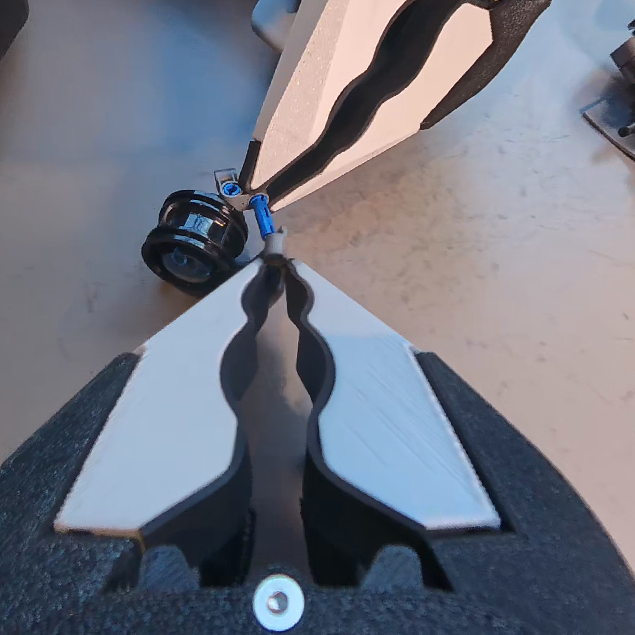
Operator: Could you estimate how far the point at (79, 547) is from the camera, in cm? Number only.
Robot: 5.9
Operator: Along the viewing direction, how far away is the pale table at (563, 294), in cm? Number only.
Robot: 19.0
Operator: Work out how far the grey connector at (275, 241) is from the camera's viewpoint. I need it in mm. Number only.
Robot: 141
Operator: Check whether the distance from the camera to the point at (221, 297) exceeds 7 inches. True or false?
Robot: false
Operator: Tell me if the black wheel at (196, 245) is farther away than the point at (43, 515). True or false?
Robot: true
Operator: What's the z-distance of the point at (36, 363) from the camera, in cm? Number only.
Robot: 15.1
